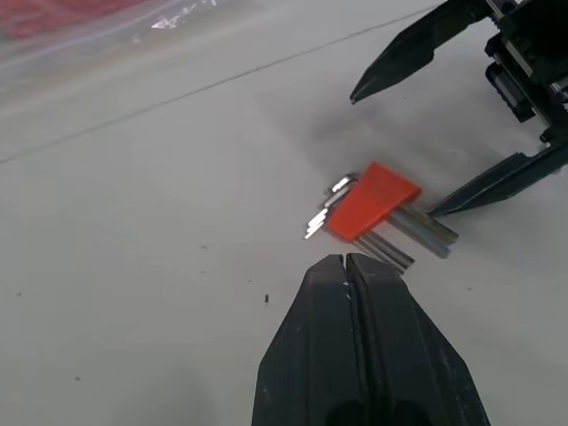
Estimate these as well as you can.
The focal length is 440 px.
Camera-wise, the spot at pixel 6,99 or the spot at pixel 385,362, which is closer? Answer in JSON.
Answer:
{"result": "spot at pixel 385,362"}
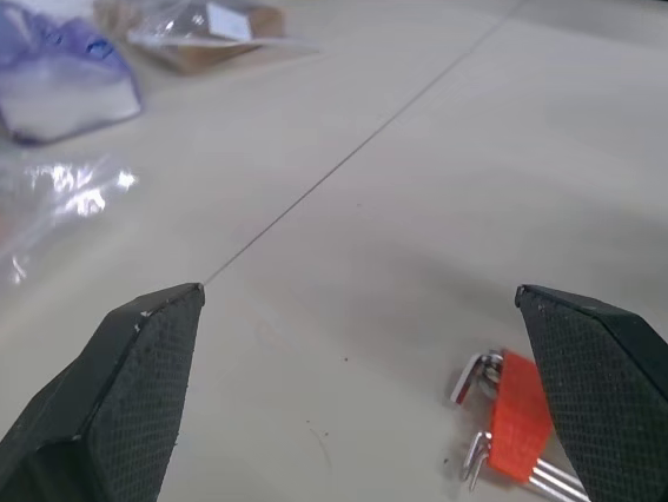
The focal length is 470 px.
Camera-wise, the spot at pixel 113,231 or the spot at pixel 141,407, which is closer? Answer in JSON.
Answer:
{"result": "spot at pixel 141,407"}
